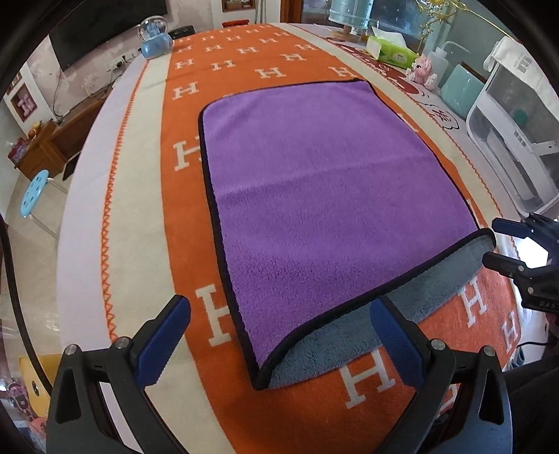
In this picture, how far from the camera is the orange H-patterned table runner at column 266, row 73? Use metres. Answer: 0.297 m.
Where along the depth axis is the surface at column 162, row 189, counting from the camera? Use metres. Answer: 0.193 m.
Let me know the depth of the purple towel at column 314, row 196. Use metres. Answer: 0.187 m.
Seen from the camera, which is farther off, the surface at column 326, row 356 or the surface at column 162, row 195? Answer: The surface at column 162, row 195.
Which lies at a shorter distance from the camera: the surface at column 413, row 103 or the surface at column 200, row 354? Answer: The surface at column 200, row 354.
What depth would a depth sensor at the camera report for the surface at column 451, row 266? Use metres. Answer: 0.156 m.
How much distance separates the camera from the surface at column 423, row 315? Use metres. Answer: 0.143 m.
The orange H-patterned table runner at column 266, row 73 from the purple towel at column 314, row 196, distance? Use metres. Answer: 0.277 m.
